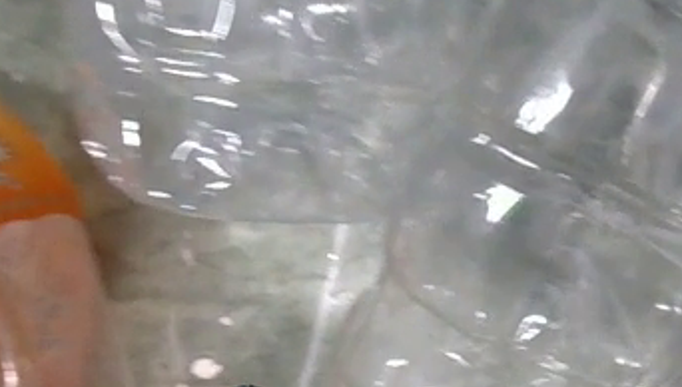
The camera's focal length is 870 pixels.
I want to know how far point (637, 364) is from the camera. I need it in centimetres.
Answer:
17.0
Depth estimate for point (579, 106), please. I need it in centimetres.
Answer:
16.7
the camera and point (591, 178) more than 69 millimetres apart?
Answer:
yep
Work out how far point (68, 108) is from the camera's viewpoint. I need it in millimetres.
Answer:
226
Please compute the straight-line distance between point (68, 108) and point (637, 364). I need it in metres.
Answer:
0.145
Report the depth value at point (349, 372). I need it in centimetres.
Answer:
20.5
